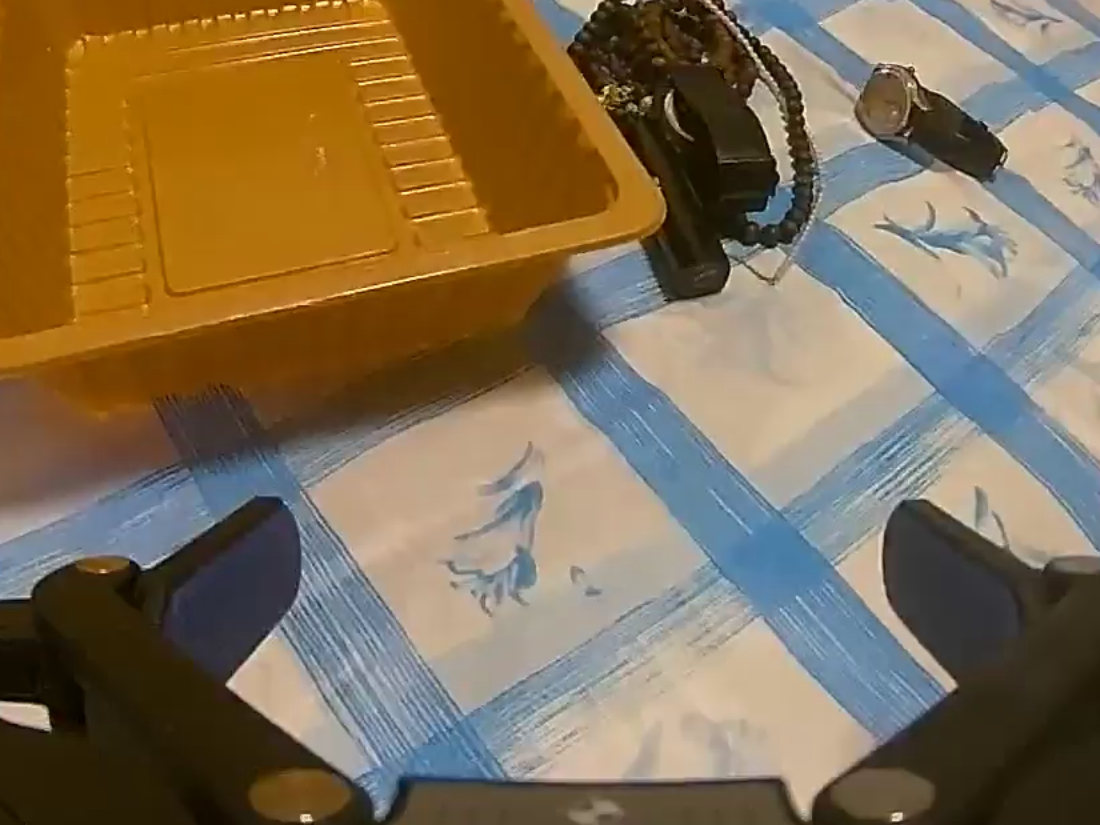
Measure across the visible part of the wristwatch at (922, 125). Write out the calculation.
Real size ~ 7.4 cm
Edge pixels: (865, 81), (991, 178)
Size in pixels = sqrt((991 - 865)**2 + (178 - 81)**2) = 159 px
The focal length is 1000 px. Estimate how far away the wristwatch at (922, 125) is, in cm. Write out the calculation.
Depth = focal length * real size / size in pixels = 1000 * 7.4 / 159 = 46.5 cm
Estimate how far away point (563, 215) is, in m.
0.324
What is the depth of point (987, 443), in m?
0.325
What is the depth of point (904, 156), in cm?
43.9
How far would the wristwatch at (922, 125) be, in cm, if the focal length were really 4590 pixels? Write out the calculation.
Depth = focal length * real size / size in pixels = 4590 * 7.4 / 159 = 213.6 cm
